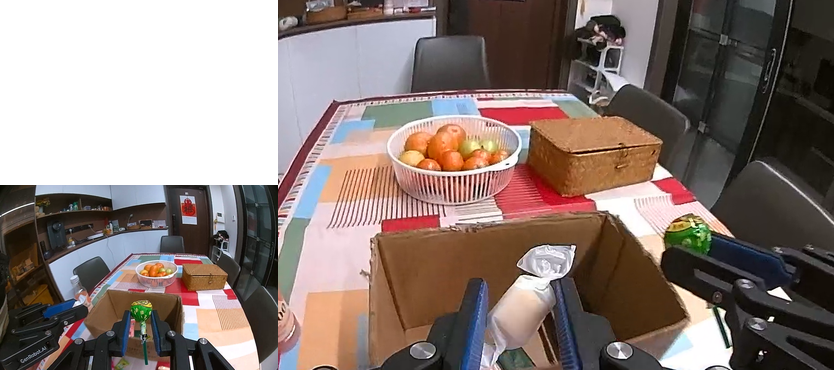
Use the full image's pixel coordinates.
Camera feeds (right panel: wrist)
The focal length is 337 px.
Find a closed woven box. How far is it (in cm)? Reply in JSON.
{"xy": [593, 154], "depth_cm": 59.4}
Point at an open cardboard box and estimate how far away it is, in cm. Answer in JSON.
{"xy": [404, 268], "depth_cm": 30.3}
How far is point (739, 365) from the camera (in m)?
0.08
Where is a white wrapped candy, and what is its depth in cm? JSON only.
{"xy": [524, 307], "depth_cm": 11.4}
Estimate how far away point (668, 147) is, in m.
0.81
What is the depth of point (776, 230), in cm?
56.3
